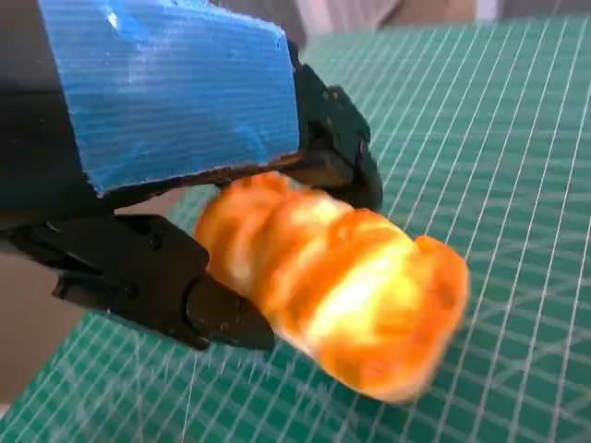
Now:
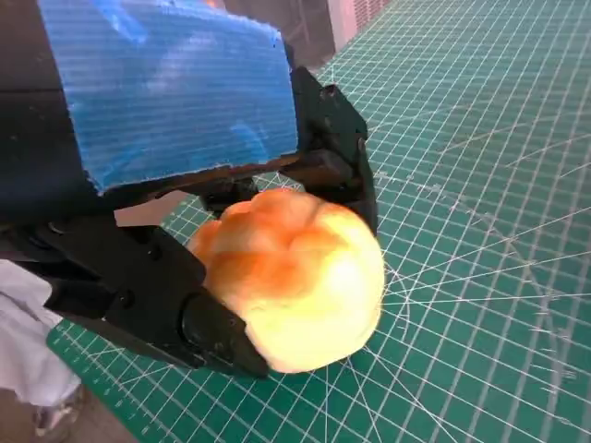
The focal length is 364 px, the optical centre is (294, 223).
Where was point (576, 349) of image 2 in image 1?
out of view
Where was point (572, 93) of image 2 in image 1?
[520, 206]
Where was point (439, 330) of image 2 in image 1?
out of view
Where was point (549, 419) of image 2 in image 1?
out of view
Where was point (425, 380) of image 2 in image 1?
out of view
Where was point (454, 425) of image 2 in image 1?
out of view
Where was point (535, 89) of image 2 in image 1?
[470, 196]
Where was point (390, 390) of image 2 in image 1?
out of view
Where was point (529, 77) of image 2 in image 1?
[464, 173]
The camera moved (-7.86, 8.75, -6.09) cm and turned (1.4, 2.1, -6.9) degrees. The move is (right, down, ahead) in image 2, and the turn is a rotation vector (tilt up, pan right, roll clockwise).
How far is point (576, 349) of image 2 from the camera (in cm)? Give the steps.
Same point in image 1: out of view, so can't triangulate
Estimated depth ≈ 12.9 cm
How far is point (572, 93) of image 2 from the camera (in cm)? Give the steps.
Same point in image 1: (520, 206)
Lens distortion: small
Corrected for the turn = (520, 206) rotated by (-1.4, -2.1, 6.9) degrees = (502, 241)
Parallax in y = 241 - 93 = 148 px
Pixels from centre = 241 - 223 = 18 px
Depth = (focal length * move down - pixels from centre * move ahead) / parallax = (364 * 8.75 - 18 * (-6.09)) / 148 = (3185 - (-109.62)) / 148 = 3294.62 / 148 = 22.3 cm
